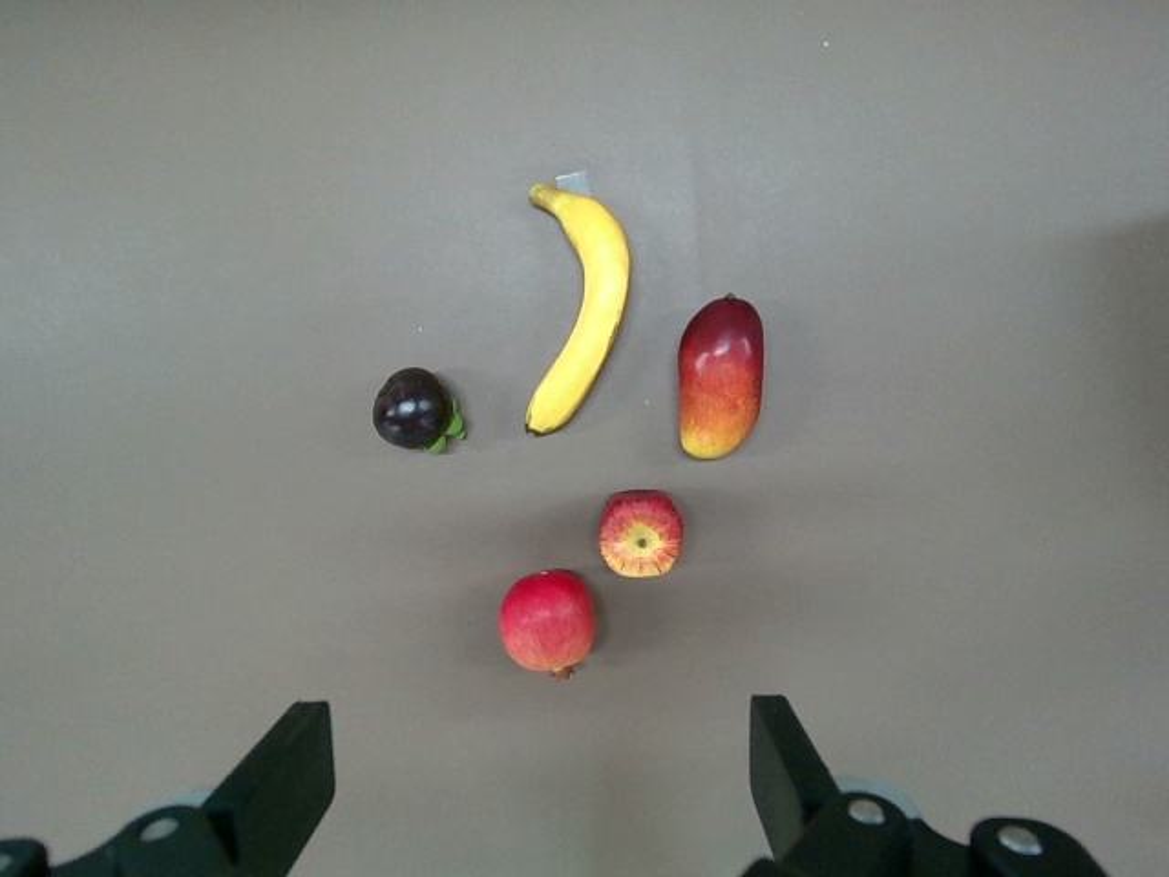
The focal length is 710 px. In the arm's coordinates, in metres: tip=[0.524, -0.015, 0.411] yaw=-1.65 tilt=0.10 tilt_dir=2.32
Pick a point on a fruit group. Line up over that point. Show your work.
Fruit group: at (640, 539)
Going straight down, the gripper lands at: (612, 439)
Gap right in the picture ≈ 0.022 m
Gap up in the picture ≈ -0.065 m
Picture right, in the arm's axes = (cos(yaw), sin(yaw)) = (cos(-1.65), sin(-1.65)) = (-0.079, -0.997)
Picture up, in the arm's axes = (-sin(yaw), cos(yaw)) = (0.997, -0.079)
Move = gap right × picture right + gap up × picture up = 0.022 × (-0.079, -0.997) + (-0.065) × (0.997, -0.079) = (-0.067, -0.017) m
New position = tip + move = (0.524, -0.015) + (-0.067, -0.017) = (0.457, -0.032) m
Length of the move = √((-0.067)² + (-0.017)²) = 0.069 m
Lined up before the move (within 0.02 m)? 0.069 ≥ 0.02, so no
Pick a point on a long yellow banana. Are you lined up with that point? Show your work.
Long yellow banana: at (590, 227)
Going straight down, the gripper lands at: (612, 439)
Gap right in the picture ≈ -0.013 m
Gap up in the picture ≈ 0.163 m
Picture right, in the arm's axes = (cos(yaw), sin(yaw)) = (cos(-1.65), sin(-1.65)) = (-0.079, -0.997)
Picture up, in the arm's axes = (-sin(yaw), cos(yaw)) = (0.997, -0.079)
Move = gap right × picture right + gap up × picture up = -0.013 × (-0.079, -0.997) + 0.163 × (0.997, -0.079) = (0.164, 0.000) m
New position = tip + move = (0.524, -0.015) + (0.164, 0.000) = (0.688, -0.015) m
Length of the move = √(0.164² + 0.000²) = 0.164 m
Lined up (within 0.02 m)? 0.164 ≥ 0.02, so no
